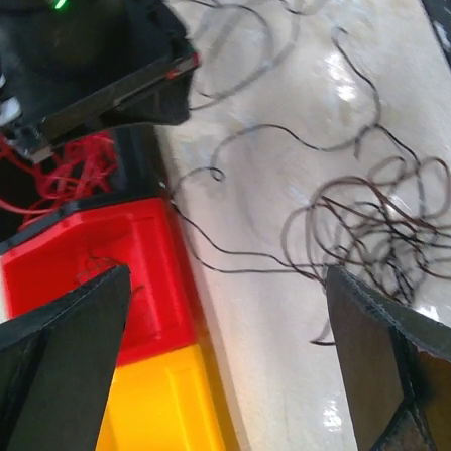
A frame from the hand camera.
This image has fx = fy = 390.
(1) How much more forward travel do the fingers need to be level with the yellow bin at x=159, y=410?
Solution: approximately 0.9 in
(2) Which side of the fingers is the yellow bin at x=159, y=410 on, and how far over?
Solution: 2.9 in left
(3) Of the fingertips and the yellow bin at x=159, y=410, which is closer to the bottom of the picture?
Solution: the yellow bin at x=159, y=410
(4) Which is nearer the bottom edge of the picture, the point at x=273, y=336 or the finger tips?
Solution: the point at x=273, y=336
